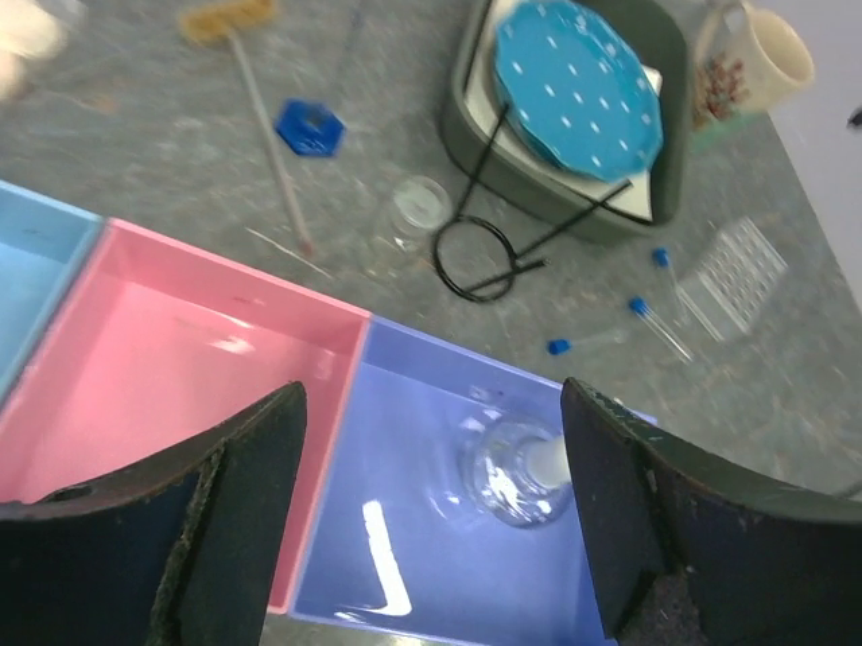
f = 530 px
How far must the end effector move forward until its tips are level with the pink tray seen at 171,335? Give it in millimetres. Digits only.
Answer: 130
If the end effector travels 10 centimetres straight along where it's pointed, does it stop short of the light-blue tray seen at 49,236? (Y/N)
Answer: Y.
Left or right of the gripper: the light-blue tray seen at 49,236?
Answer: left
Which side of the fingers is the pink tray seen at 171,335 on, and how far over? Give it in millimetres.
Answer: left by 170
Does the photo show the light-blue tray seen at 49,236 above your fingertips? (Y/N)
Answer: Y.
